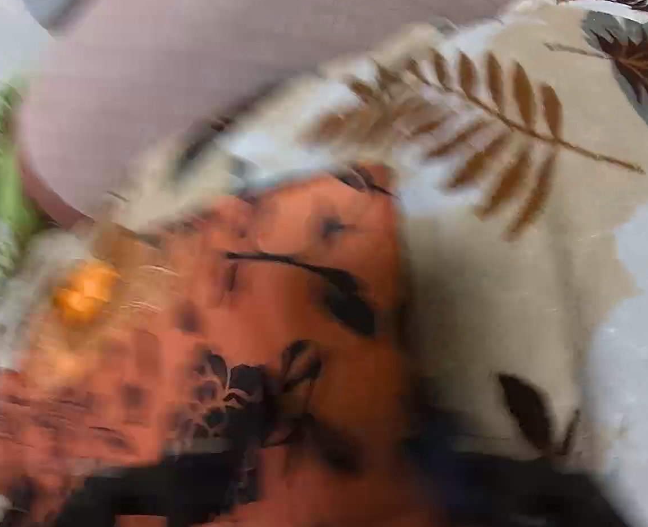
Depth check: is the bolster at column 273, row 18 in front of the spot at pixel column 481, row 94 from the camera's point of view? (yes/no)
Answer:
no
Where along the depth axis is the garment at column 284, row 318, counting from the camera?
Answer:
16.5 centimeters
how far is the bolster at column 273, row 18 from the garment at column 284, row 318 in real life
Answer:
23.4 centimeters
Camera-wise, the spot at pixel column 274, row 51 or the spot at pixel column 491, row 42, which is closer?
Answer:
the spot at pixel column 491, row 42
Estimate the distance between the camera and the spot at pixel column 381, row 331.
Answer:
14.3 centimeters
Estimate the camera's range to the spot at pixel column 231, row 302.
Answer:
18.4 centimeters
